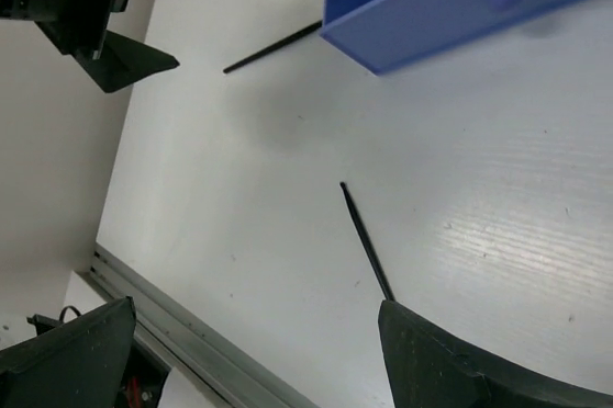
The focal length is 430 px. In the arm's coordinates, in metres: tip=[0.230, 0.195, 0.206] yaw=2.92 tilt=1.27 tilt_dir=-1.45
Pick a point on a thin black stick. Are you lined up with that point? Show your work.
Thin black stick: pixel (360, 227)
Where the gripper would land, going straight down: (481, 334)
Error right in the image ≈ -0.083 m
Error up in the image ≈ 0.089 m
Image right, in the arm's axes = (cos(yaw), sin(yaw)) = (cos(2.92), sin(2.92)) = (-0.976, 0.220)
Image up, in the arm's axes = (-sin(yaw), cos(yaw)) = (-0.220, -0.976)
Move = error right * image right + error up * image up = -0.083 * (-0.976, 0.220) + 0.089 * (-0.220, -0.976) = (0.061, -0.105) m
Target = tip + move = (0.230, 0.195) + (0.061, -0.105) = (0.291, 0.090) m
Distance to move = sqrt(0.061^2 + (-0.105)^2) = 0.121 m
Lined up (within 0.02 m)? 0.121 >= 0.02, so no
